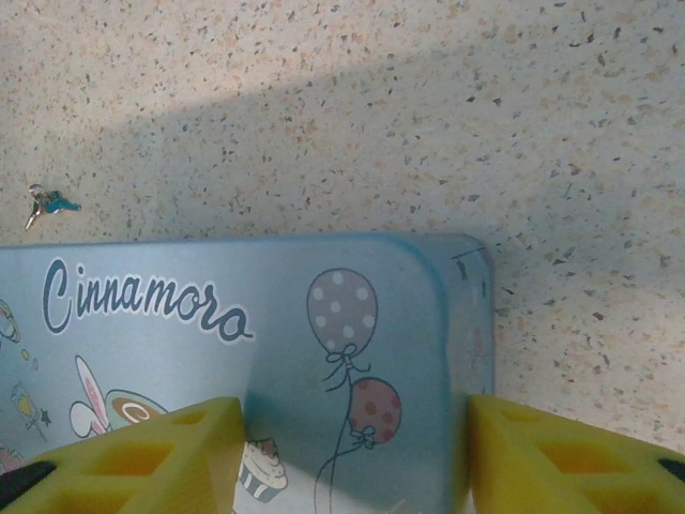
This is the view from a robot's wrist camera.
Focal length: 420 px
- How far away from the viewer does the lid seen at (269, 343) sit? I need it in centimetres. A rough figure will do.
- 9 centimetres
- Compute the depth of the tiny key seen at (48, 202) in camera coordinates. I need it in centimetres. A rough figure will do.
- 25 centimetres
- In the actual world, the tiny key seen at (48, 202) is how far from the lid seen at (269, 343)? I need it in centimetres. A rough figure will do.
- 24 centimetres
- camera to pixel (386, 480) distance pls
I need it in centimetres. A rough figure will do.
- 8 centimetres
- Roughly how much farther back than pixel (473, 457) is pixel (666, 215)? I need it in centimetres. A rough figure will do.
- 3 centimetres
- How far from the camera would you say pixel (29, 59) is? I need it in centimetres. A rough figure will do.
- 25 centimetres
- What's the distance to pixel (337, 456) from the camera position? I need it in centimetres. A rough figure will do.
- 8 centimetres
